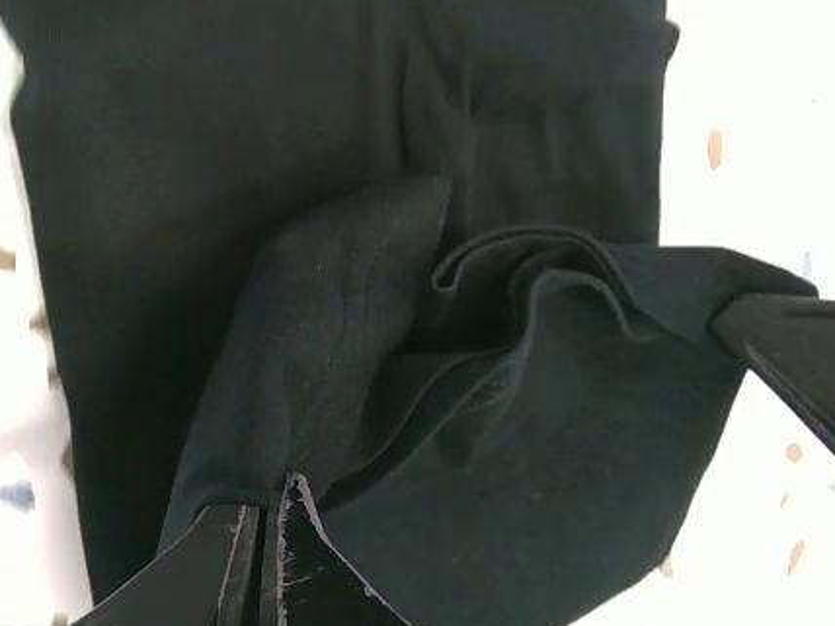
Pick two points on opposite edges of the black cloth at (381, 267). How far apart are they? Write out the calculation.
Actual size ≈ 20.1 cm
Edge pixels: (41, 267), (755, 267)
Size in pixels = 755 - 41 = 714 px
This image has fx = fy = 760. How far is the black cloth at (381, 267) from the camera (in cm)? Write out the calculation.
Distance from the camera = focal length · actual size / size in pixels = 760 · 20.1 / 714 = 21.4 cm
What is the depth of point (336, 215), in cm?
20.6
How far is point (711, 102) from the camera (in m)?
0.303
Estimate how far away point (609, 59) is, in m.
0.259
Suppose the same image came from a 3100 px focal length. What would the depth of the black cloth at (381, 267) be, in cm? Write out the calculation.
Distance from the camera = focal length · actual size / size in pixels = 3100 · 20.1 / 714 = 87.3 cm
